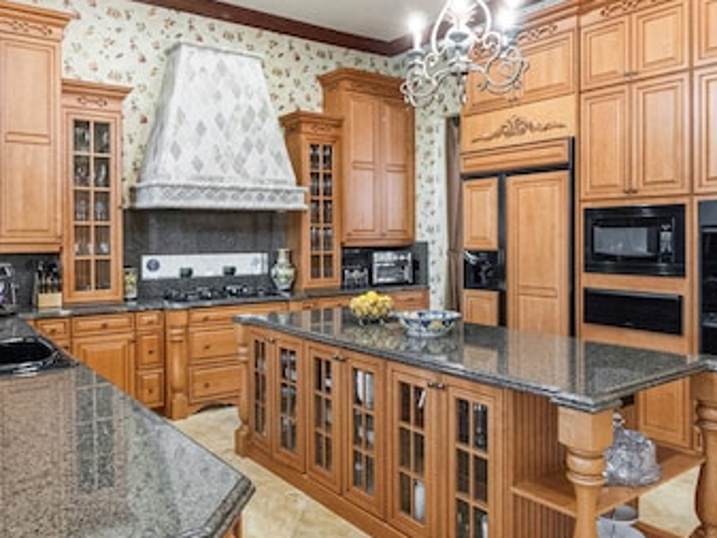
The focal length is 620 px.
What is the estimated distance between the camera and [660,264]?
147 inches

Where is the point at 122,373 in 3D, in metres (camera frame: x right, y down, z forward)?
(-1.65, 0.71, 4.35)

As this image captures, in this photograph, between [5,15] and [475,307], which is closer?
[5,15]

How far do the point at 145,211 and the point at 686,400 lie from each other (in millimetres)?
3990

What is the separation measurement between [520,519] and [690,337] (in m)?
1.95

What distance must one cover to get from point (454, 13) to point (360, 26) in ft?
10.2

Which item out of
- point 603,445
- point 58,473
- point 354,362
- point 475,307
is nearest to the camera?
point 58,473

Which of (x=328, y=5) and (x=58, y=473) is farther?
(x=328, y=5)

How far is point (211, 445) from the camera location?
4.07 metres

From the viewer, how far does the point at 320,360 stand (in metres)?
3.13

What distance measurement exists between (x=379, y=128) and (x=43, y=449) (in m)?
4.77

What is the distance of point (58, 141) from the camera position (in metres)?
4.14

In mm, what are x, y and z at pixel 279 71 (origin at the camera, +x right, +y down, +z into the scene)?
(-726, -1828, 5547)

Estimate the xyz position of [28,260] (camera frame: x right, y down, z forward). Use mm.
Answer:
(-2340, -75, 4361)

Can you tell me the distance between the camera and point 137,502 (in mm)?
1181

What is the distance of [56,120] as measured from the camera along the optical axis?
13.5 feet

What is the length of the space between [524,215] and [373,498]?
7.78 ft

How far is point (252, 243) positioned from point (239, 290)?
1.43 feet

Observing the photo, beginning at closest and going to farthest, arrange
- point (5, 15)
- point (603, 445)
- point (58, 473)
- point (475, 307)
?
point (58, 473), point (603, 445), point (5, 15), point (475, 307)

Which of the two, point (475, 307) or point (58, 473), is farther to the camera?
point (475, 307)

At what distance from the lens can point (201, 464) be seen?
4.47 ft

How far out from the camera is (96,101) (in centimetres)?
441

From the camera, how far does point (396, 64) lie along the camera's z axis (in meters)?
6.27
